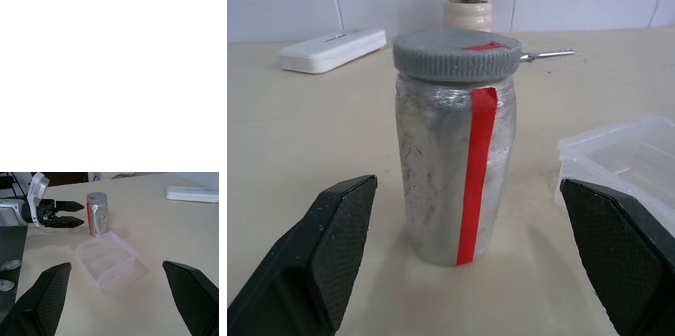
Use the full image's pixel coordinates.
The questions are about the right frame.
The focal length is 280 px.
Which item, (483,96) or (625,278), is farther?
(483,96)

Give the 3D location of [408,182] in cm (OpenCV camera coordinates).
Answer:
(-1.9, 0.6, 12.4)

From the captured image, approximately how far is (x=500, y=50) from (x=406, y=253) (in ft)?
0.380

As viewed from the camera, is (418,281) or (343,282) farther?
(418,281)

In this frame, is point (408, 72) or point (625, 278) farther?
point (408, 72)

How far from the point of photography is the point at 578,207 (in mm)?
91

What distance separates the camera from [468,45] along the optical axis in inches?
3.84

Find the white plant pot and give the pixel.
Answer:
[468, 13]

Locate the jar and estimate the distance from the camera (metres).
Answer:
(455,169), 0.109 metres

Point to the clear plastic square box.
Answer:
(626, 158)

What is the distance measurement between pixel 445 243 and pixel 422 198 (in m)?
0.028

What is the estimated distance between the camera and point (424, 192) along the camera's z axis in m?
0.120

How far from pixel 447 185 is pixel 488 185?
18mm

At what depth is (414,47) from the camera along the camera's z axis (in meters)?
0.094

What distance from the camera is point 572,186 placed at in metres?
0.095

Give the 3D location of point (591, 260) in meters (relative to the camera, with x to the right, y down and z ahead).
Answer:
(0.042, 0.027, 0.081)

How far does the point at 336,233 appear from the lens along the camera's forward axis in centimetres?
6.8

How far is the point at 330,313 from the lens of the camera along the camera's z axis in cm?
6.5

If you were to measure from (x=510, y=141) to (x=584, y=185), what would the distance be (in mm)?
35

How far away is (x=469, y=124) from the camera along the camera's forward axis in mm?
98

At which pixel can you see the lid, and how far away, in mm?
(456, 54), 88 mm
